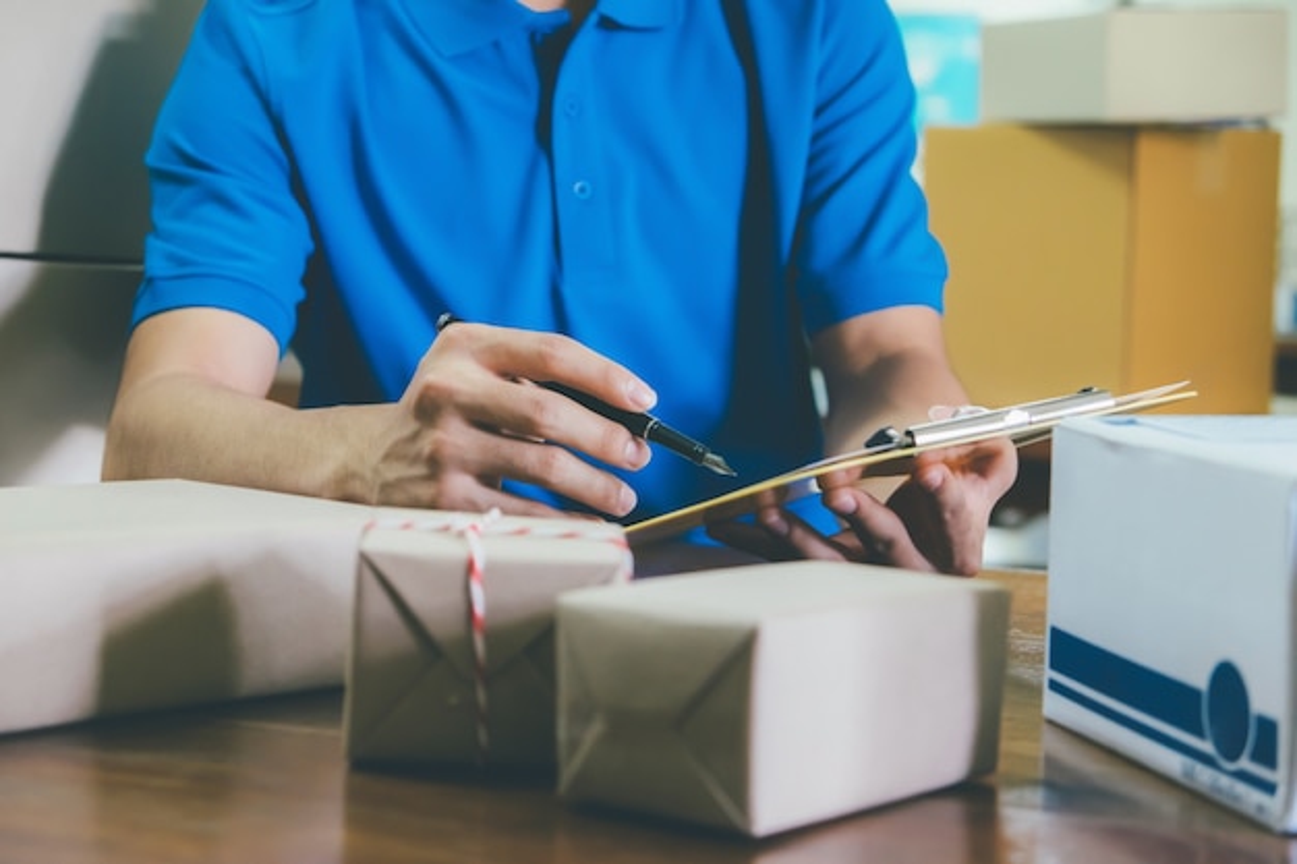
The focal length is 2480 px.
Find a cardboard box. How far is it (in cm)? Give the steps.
Pixel: (777, 690)
Endpoints: (562, 707), (1001, 674)
Apparent size = sqrt((1001 - 562)^2 + (707 - 674)^2) = 440 px
Physical size: about 15.0 cm
Depth = focal length * physical size / apparent size = 2480 * 15.0 / 440 = 84.5 cm
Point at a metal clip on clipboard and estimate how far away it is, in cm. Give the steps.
Pixel: (993, 421)
Endpoints: (865, 446), (1115, 398)
Apparent size = sqrt((1115 - 865)^2 + (446 - 398)^2) = 255 px
Physical size: about 10.7 cm
Depth = focal length * physical size / apparent size = 2480 * 10.7 / 255 = 104.1 cm
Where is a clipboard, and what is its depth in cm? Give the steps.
Pixel: (904, 448)
Endpoints: (626, 531), (1186, 382)
Apparent size = sqrt((1186 - 626)^2 + (531 - 382)^2) = 579 px
Physical size: about 23.9 cm
Depth = focal length * physical size / apparent size = 2480 * 23.9 / 579 = 102.4 cm
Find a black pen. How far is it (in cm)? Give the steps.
Pixel: (635, 421)
Endpoints: (438, 322), (734, 473)
Apparent size = sqrt((734 - 438)^2 + (473 - 322)^2) = 332 px
Physical size: about 15.4 cm
Depth = focal length * physical size / apparent size = 2480 * 15.4 / 332 = 115.0 cm
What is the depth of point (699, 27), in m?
1.56
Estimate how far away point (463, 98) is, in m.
1.51
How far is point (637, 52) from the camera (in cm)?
154.1
